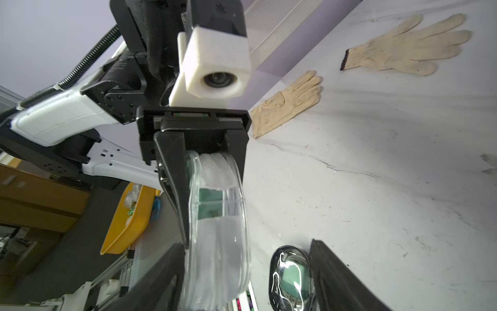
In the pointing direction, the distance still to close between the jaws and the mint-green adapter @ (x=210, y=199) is 28 mm.
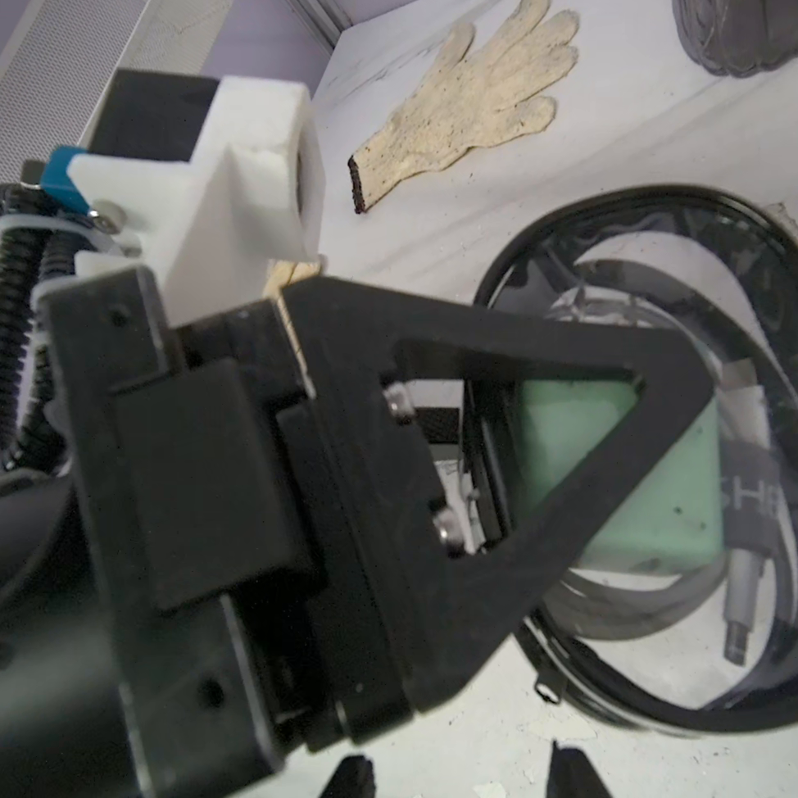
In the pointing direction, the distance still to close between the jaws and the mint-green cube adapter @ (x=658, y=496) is 31 mm.
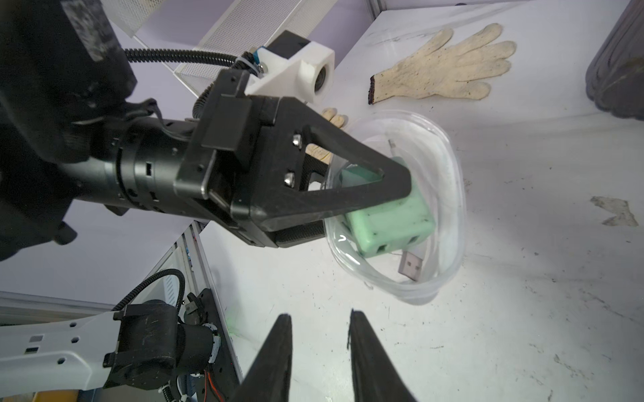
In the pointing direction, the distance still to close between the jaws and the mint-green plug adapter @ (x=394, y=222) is 36 mm.
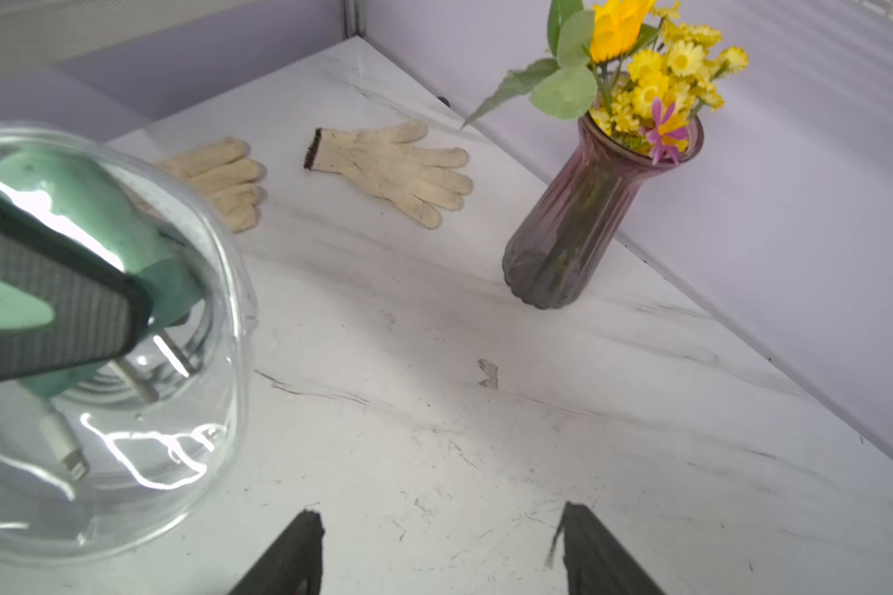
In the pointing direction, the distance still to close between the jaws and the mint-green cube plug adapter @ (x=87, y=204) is 26 mm.
